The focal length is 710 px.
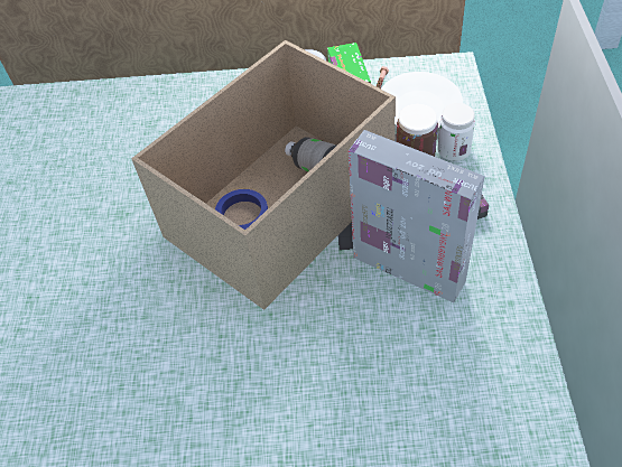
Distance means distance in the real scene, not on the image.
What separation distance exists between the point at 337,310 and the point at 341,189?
21.2cm

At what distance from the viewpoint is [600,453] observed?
154.2 cm

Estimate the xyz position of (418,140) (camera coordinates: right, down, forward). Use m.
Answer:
(0.207, -0.179, 1.357)

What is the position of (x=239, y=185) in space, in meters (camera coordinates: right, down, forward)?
(-0.142, -0.096, 1.425)

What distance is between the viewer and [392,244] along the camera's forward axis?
1198 mm

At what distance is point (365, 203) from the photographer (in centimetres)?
115.0

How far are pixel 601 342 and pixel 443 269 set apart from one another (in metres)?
0.530

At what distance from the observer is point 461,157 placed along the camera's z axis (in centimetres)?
141.1

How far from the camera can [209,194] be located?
1.395 meters

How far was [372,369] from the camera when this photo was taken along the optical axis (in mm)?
1169

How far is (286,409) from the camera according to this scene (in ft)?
3.742

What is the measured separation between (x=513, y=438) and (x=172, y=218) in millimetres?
673

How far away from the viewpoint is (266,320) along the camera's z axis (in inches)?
48.81

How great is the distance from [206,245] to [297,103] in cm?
39.3

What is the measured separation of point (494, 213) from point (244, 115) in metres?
0.511

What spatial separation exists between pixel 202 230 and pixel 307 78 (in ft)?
1.258

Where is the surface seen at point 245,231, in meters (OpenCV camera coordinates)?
(-0.098, -0.004, 1.081)

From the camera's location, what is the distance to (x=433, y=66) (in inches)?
63.00
